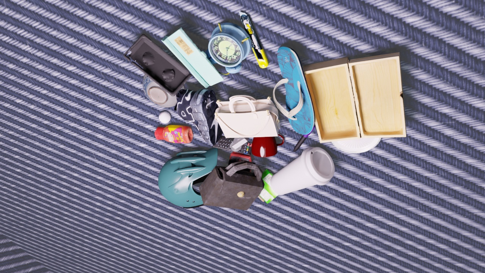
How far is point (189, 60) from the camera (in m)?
0.979
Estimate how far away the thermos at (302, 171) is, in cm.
119.9
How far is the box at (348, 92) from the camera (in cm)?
97.6
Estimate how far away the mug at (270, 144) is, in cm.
115.9
